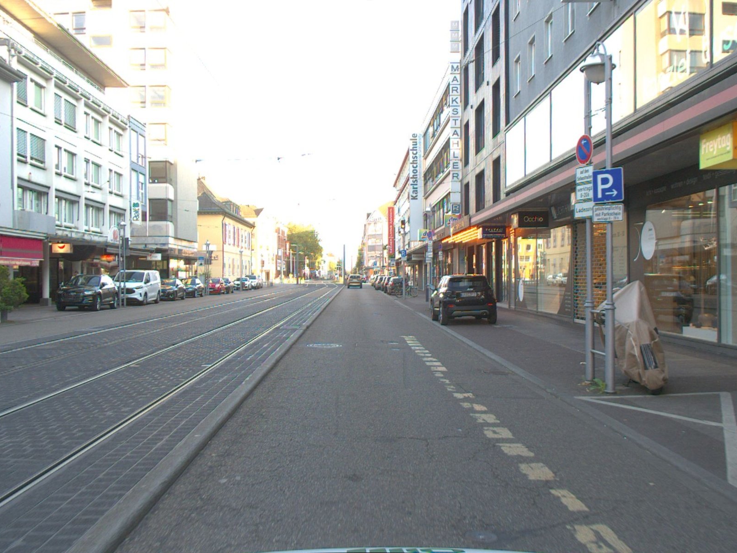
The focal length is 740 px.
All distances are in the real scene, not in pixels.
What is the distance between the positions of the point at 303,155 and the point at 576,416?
827 inches

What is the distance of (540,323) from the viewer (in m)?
23.0

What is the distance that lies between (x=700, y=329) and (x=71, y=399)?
488 inches

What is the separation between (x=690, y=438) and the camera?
7.02 m

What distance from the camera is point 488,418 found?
8082 mm

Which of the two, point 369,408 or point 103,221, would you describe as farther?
point 103,221

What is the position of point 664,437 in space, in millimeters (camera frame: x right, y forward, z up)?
(2842, 7157, -1473)

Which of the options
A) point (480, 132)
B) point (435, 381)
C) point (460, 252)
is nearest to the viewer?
point (435, 381)

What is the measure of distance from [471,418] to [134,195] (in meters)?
51.3

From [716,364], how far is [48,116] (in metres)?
37.5

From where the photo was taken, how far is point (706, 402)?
29.1ft

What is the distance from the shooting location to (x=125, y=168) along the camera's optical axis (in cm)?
5362

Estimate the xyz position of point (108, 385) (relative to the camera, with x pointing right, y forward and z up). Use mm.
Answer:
(-3483, 9975, -1386)

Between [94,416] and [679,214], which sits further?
[679,214]

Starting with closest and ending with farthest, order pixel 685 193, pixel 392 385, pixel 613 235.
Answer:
pixel 392 385, pixel 685 193, pixel 613 235

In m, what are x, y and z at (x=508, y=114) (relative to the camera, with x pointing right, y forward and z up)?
(6.06, 32.15, 6.68)

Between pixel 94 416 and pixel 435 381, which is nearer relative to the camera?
pixel 94 416

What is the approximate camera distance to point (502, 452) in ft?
21.7

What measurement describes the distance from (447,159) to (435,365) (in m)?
41.9

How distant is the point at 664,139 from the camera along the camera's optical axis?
477 inches

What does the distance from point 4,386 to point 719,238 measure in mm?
12131

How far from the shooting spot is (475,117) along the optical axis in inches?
1580

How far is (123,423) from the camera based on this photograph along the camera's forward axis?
745cm
